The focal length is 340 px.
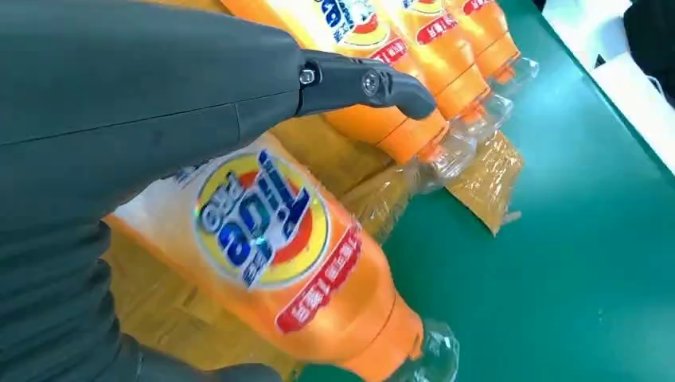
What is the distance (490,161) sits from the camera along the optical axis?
0.376 metres

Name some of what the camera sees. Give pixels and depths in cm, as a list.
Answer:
- sheet (485,170): 36.7 cm

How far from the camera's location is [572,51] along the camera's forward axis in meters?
0.654

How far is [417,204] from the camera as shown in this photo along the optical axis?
0.310m

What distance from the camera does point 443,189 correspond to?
1.092 ft

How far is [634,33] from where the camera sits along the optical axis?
2.903ft
